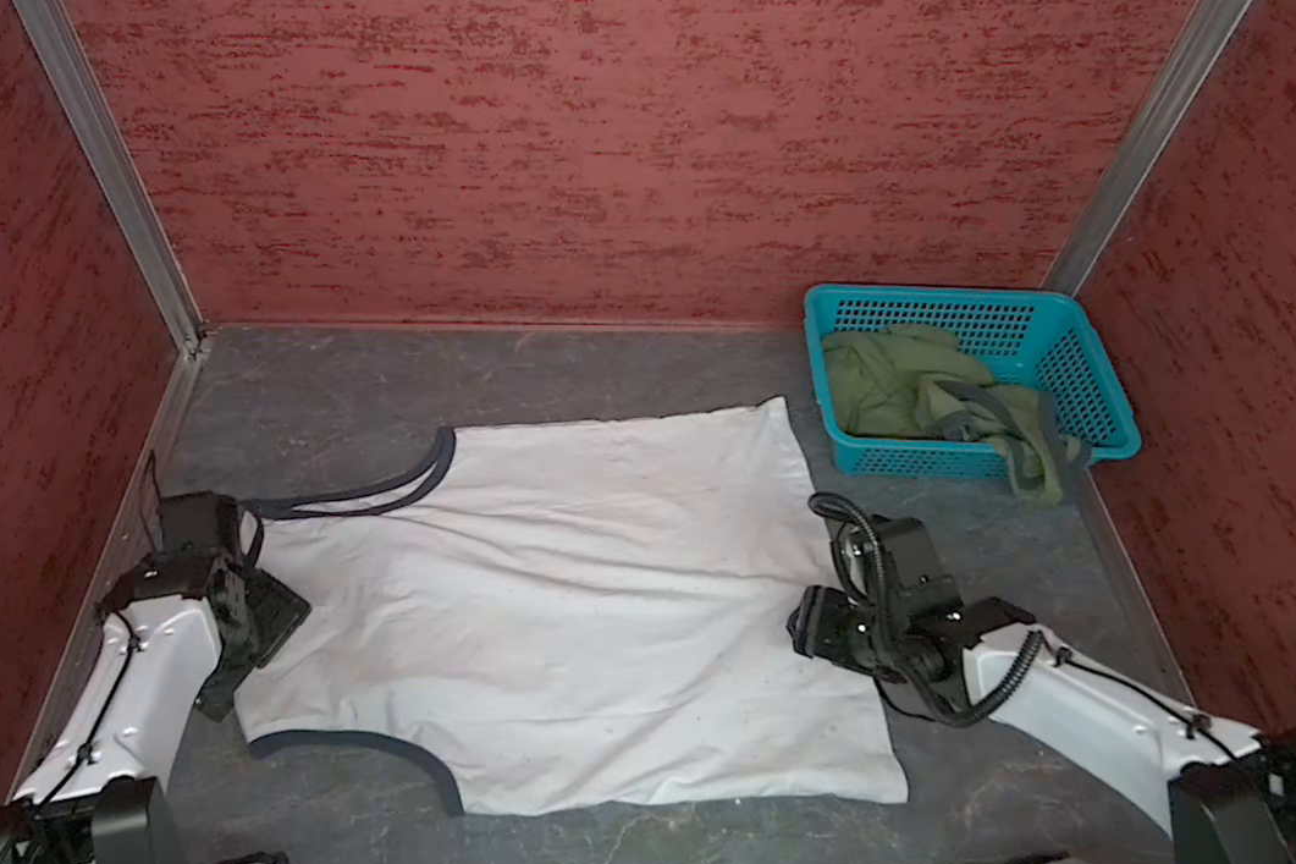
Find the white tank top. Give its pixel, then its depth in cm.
(590, 615), 96.2 cm
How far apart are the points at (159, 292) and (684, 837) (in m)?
0.944
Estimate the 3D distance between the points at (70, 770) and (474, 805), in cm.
44.6
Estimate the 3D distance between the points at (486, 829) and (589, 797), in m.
0.100
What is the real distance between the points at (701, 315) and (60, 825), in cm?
99.5
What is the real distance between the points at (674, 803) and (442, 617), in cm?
30.3
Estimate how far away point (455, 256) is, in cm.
117.9
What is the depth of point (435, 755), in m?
0.856
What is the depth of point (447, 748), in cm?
85.8
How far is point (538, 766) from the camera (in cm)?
85.3
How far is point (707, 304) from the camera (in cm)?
124.3
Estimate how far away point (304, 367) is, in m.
1.201
